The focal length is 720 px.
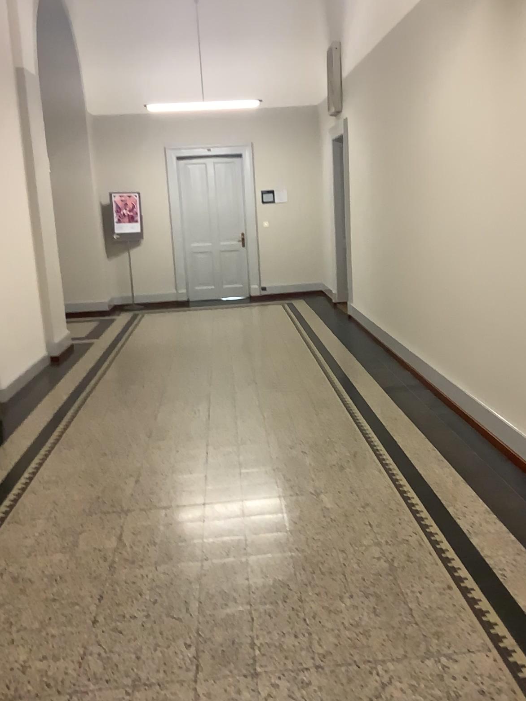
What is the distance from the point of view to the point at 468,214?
4.62 meters

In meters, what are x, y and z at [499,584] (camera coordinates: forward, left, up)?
(2.85, -0.93, -0.92)

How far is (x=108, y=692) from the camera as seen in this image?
2.40 m

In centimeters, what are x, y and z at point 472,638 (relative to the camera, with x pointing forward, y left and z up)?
(254, -73, -100)

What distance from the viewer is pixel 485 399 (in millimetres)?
4579

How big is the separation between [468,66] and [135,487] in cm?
326

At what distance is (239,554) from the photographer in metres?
3.23

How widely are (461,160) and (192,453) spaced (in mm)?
2584

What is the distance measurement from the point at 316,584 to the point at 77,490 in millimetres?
1668

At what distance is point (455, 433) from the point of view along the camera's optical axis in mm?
4654

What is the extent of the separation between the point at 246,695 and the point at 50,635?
2.72ft

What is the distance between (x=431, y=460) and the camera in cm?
418

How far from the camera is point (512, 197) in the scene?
12.7 ft

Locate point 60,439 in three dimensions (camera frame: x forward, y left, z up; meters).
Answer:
(4.84, 1.34, -0.59)

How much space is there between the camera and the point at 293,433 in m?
4.80

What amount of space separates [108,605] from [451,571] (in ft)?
4.58

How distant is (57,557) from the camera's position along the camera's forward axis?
3.32 m
